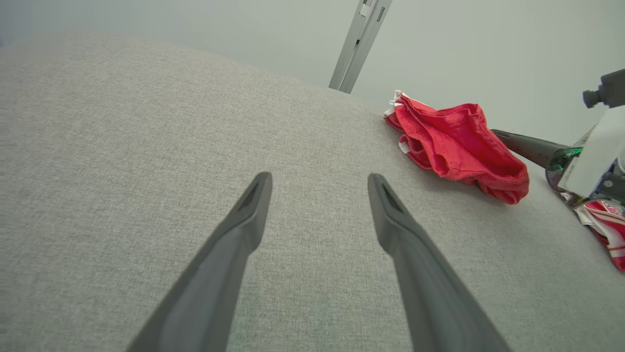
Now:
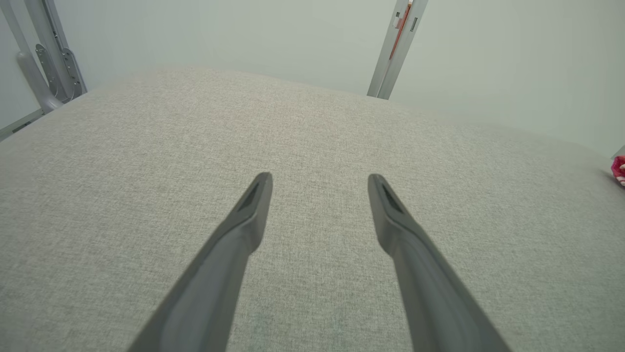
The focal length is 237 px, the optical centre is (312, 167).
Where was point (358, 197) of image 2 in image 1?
[286, 208]
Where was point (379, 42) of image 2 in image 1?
[344, 29]
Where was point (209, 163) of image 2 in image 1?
[99, 161]
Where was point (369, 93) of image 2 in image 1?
[331, 83]
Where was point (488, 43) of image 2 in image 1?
[452, 42]
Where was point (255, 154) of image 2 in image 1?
[165, 151]
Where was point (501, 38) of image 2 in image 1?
[465, 39]
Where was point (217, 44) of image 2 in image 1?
[163, 12]
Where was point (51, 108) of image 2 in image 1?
out of view
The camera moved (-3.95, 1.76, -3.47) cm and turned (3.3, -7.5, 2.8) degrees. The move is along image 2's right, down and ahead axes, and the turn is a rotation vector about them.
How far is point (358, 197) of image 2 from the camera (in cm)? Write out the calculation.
In image 1: (286, 208)
Lens distortion: small
With the camera's turn undone = (286, 208) rotated by (-3.3, 7.5, -2.8) degrees = (319, 222)
Shift in x = 319 - 358 = -39 px
Pixels from centre = 319 - 312 = 7 px
Depth = (focal length * move right - pixels from centre * move ahead) / shift = (237 * (-3.95) - 7 * (-3.47)) / (-39) = (-936.15 - (-24.29)) / (-39) = -911.86 / (-39) = 23.4 cm
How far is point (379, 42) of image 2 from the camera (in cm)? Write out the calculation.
In image 1: (344, 29)
Lens distortion: small
With the camera's turn undone = (344, 29) rotated by (-3.3, 7.5, -2.8) degrees = (368, 42)
Shift in x = 368 - 379 = -11 px
Pixels from centre = 368 - 312 = 56 px
Depth = (focal length * move right - pixels from centre * move ahead) / shift = (237 * (-3.95) - 56 * (-3.47)) / (-11) = (-936.15 - (-194.32)) / (-11) = -741.83 / (-11) = 67.4 cm
